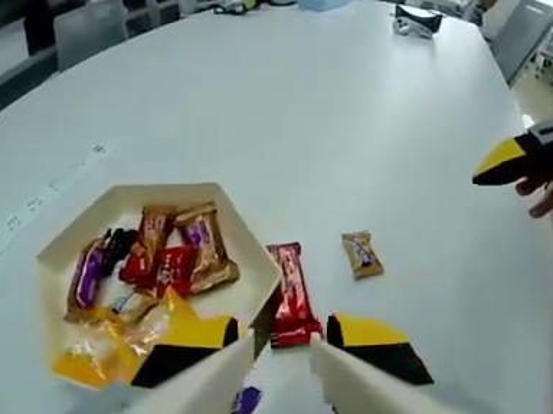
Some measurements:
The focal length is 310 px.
Q: the depth at the surface at (259, 374)? Tell me briefly.
A: 188 millimeters.
Q: Compare the depth of the surface at (295, 285) and the surface at (176, 168); which is closer to the camera? Answer in a sentence.
A: The nearer one is the surface at (295, 285).
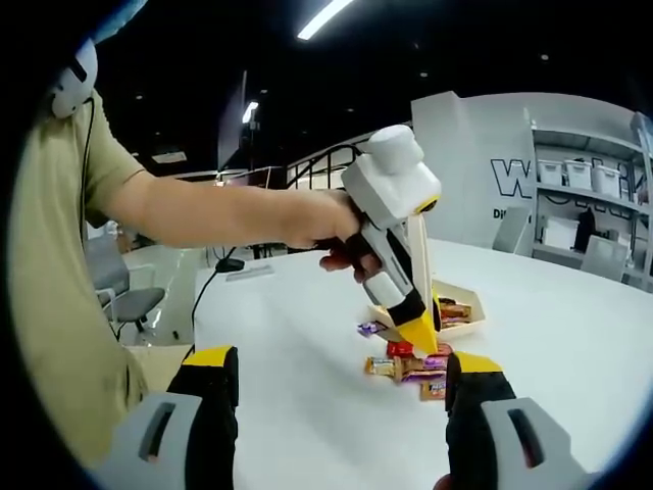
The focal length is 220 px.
Q: the depth at the surface at (427, 118)? Tell me briefly.
A: 2358 millimeters.
Q: Compare the depth of the surface at (378, 434) and the surface at (336, 279); which is closer to the camera? Answer in a sentence.
A: The nearer one is the surface at (378, 434).
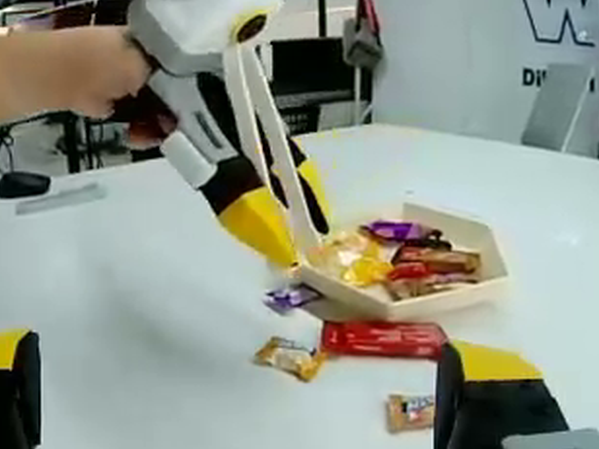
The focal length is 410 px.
Q: the depth at the surface at (411, 138)? Tell me briefly.
A: 1062 millimeters.
Q: Compare the depth of the surface at (352, 288) and the surface at (317, 26); which is closer to the camera? Answer in a sentence.
A: The nearer one is the surface at (352, 288).
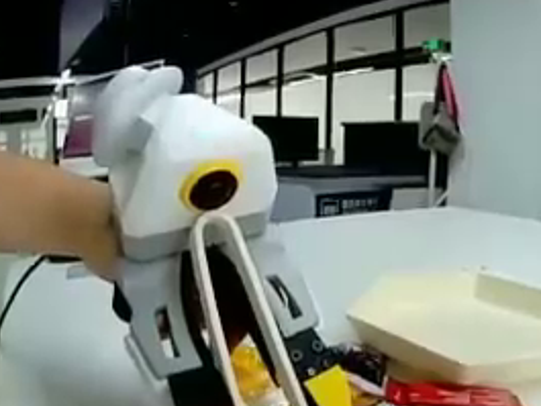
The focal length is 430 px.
Q: the depth at the surface at (39, 404)? Tell me briefly.
A: 240 millimeters.
Q: Compare the depth of the surface at (501, 56) and the surface at (290, 90); which is closer to the camera? Answer in a sentence.
A: The nearer one is the surface at (501, 56).
